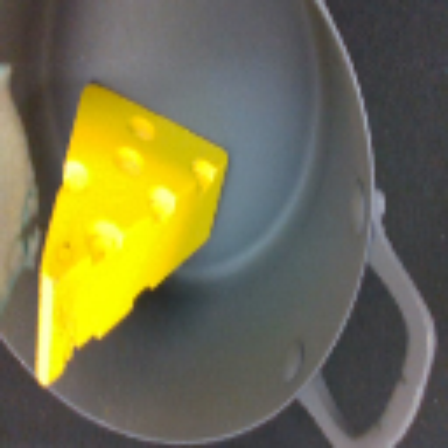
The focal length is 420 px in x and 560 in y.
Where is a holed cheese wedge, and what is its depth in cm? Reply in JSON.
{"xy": [124, 229], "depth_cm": 13.0}
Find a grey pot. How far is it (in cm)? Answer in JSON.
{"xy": [306, 194], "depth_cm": 16.4}
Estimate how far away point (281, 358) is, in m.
0.146
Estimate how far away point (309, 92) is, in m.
0.155
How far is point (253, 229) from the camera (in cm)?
17.8
